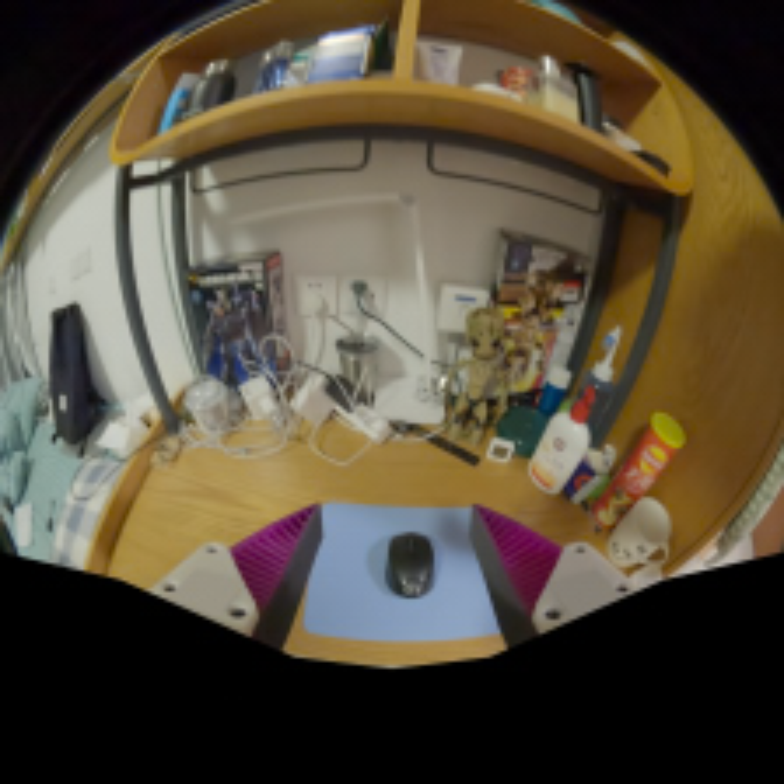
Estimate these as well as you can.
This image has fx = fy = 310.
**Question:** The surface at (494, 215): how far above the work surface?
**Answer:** Its height is 39.3 centimeters.

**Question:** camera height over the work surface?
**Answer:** The camera is at 40.9 centimeters.

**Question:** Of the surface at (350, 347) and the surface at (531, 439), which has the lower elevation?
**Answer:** It's the surface at (531, 439).

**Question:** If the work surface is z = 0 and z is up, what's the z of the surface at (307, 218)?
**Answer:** It's 36.6 centimeters up.

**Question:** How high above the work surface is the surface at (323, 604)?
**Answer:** It's 0.0 centimeters up.

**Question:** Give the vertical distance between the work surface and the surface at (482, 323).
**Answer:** Its height is 21.4 centimeters.

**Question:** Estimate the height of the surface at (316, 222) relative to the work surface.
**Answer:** It's 35.8 centimeters up.

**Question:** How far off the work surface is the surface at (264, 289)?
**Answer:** Its height is 24.8 centimeters.

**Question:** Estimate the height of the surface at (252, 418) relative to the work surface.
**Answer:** Its height is 0.0 centimeters.

